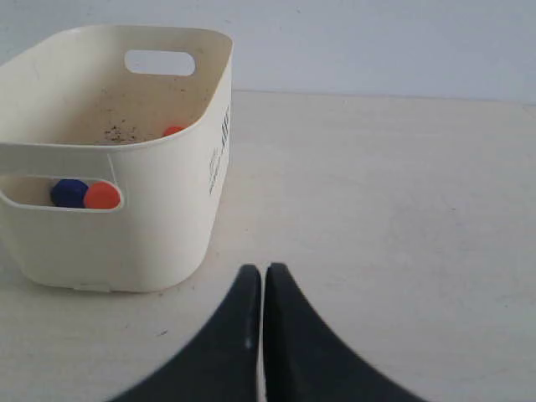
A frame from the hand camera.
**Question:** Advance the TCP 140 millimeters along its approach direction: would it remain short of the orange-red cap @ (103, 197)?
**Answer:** Yes

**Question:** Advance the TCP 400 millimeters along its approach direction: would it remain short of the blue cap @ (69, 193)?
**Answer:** No

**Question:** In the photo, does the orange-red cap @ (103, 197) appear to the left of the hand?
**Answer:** Yes

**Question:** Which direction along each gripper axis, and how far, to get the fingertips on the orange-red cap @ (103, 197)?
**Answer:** Left: 148 millimeters, down: 74 millimeters, forward: 257 millimeters

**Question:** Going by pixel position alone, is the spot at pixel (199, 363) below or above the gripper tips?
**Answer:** Below

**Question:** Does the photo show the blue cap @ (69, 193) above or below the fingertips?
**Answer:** Above

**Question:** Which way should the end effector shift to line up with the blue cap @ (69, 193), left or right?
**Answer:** Left

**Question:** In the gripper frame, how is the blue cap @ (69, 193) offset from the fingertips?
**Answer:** Left: 183 millimeters, down: 74 millimeters, forward: 268 millimeters

